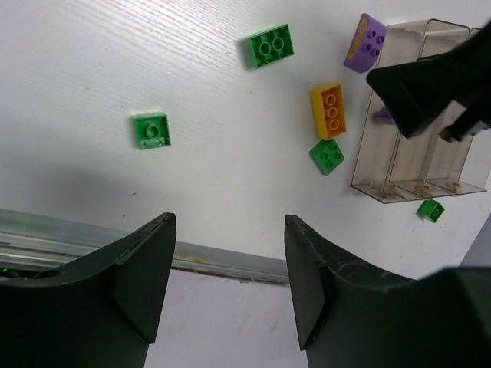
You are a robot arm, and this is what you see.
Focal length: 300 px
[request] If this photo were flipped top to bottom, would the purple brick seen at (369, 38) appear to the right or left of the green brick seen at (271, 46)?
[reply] right
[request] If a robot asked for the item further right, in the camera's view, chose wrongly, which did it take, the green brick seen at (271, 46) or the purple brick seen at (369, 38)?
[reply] the green brick
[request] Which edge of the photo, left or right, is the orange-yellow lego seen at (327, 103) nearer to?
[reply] right
